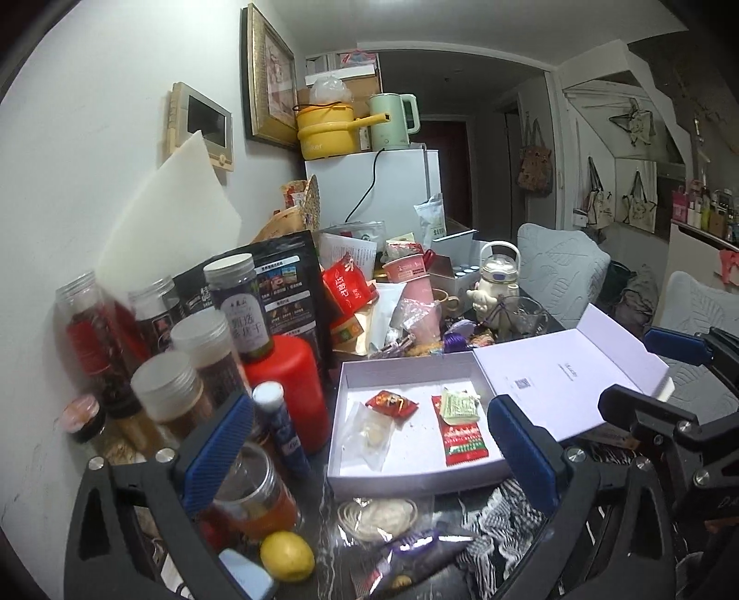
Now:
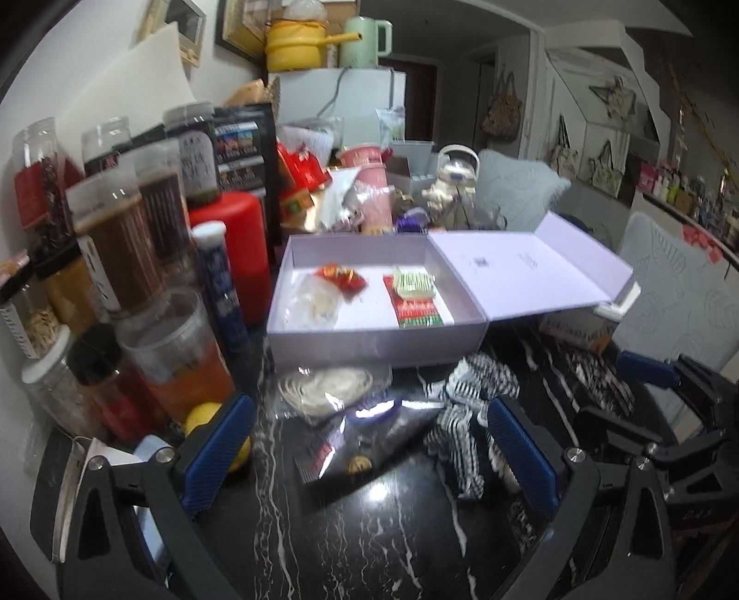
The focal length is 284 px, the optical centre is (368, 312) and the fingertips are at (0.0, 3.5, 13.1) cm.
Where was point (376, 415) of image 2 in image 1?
[417, 548]
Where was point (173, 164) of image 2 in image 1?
[227, 344]
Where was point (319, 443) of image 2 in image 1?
[371, 566]
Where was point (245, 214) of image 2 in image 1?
[299, 366]
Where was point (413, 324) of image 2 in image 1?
[458, 452]
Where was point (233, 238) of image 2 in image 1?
[290, 390]
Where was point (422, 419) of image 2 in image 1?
[454, 549]
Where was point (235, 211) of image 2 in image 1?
[290, 367]
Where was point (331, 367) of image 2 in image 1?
[383, 497]
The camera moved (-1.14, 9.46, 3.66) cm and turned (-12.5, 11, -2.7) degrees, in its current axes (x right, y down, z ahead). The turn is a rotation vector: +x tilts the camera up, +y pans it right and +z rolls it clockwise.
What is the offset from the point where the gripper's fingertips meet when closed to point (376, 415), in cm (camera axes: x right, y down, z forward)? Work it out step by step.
In image 1: (417, 548)
Lens distortion: too large to triangulate
Depth ≈ 20.0 cm
Right of the camera ≈ 0.6 cm
Down from the camera ≈ 7.6 cm
From the fingertips = (right, down, depth) - fingertips = (0.6, 7.6, 20.0) - (0.0, 3.5, 13.1) = (0.6, 4.1, 6.9) cm
Would closing now pinch that exact spot? no
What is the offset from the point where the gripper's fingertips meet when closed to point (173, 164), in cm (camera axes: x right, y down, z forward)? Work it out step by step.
In image 1: (227, 344)
Lens distortion: too large to triangulate
Depth ≈ 16.7 cm
Right of the camera ≈ -15.8 cm
Down from the camera ≈ -12.0 cm
From the fingertips = (right, down, depth) - fingertips = (-15.8, -12.0, 16.7) - (0.0, 3.5, 13.1) = (-15.8, -15.5, 3.6) cm
Would closing now pinch that exact spot? no
